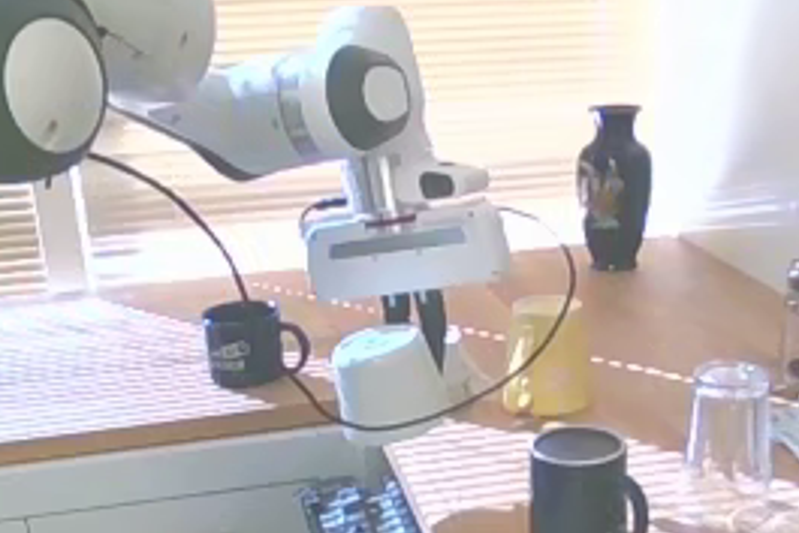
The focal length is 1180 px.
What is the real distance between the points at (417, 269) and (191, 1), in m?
0.38
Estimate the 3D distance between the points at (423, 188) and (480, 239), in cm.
6.8
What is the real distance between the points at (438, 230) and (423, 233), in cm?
1.5
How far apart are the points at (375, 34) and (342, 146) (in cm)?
11.6
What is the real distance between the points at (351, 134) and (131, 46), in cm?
25.4
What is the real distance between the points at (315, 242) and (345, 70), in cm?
21.0
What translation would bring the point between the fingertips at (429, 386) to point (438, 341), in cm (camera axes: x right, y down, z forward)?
0.8, -4.2, -1.8
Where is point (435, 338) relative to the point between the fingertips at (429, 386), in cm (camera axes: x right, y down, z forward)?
0.5, -4.4, -2.5
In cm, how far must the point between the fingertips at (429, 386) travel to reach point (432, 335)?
5.5
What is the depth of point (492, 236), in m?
1.04
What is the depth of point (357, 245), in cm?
110.9
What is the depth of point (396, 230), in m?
1.08
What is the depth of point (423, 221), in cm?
106.6
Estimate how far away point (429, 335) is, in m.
1.11
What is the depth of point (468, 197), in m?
1.05
